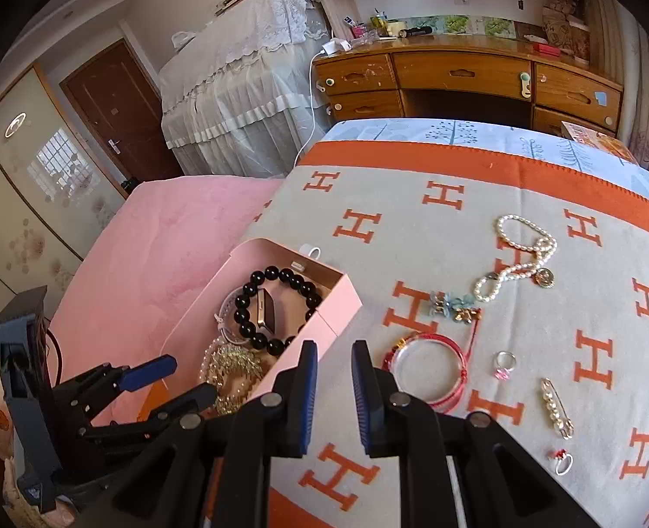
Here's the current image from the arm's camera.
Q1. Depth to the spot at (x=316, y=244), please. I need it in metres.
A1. 0.298 m.

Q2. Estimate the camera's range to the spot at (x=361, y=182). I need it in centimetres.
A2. 34.0 cm.

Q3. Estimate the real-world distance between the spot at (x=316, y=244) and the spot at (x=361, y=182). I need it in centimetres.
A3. 11.1 cm.

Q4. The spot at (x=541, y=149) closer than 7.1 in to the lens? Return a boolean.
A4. False

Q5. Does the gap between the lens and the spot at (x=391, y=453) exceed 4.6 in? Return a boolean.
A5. False

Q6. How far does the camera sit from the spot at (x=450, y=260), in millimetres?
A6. 226 mm.

